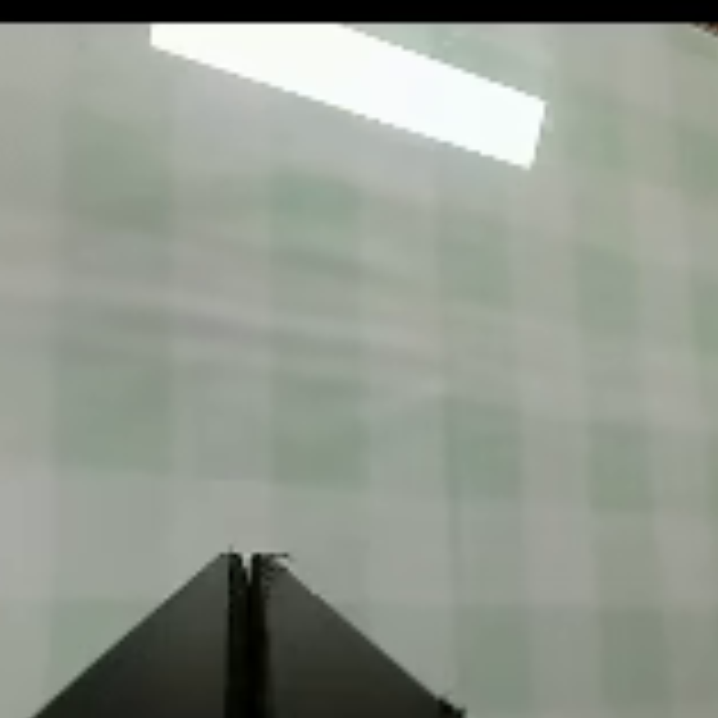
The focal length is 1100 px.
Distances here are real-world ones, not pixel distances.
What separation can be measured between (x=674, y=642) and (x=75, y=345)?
28.0 centimetres

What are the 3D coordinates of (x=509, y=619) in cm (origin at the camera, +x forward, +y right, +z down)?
(40.7, 5.6, 9.6)

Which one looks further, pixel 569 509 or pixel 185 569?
pixel 569 509

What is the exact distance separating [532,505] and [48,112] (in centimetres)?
22.8

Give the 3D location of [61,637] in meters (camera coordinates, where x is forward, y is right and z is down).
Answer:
(0.302, -0.084, 0.079)

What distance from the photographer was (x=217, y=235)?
36.6cm

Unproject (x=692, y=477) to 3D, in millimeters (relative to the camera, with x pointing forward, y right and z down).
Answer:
(489, 144, 52)

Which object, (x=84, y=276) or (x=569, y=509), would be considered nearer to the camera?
(x=84, y=276)

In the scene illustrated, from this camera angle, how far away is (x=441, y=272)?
1.394 ft

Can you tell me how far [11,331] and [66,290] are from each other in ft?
0.074

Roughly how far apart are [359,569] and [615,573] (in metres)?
0.128

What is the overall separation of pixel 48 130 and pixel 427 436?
0.169 metres

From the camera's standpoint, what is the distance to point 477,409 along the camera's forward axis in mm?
421

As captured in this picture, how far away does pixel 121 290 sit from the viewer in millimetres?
339

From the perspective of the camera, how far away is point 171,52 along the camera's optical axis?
1.217ft

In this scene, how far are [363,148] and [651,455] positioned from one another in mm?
181

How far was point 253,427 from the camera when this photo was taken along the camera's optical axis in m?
0.358

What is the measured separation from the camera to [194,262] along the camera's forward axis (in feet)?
1.174

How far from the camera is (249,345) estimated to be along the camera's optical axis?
364 millimetres

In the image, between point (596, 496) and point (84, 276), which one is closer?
point (84, 276)

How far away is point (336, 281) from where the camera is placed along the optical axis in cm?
39.3
